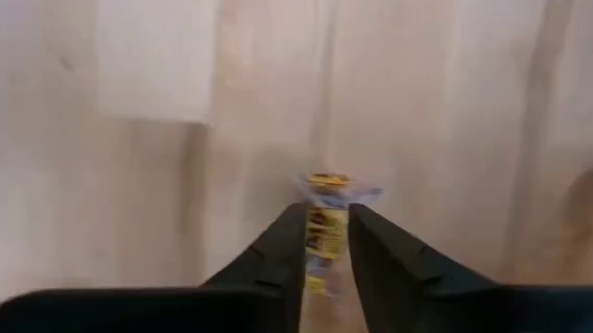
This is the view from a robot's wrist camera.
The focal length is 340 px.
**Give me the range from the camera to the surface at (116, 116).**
About 126 mm.

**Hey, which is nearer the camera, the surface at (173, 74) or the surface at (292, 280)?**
The surface at (292, 280).

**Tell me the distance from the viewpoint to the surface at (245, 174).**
About 131 mm.

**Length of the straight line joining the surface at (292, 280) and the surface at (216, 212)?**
About 75 mm.

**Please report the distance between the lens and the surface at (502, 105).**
About 129 mm.

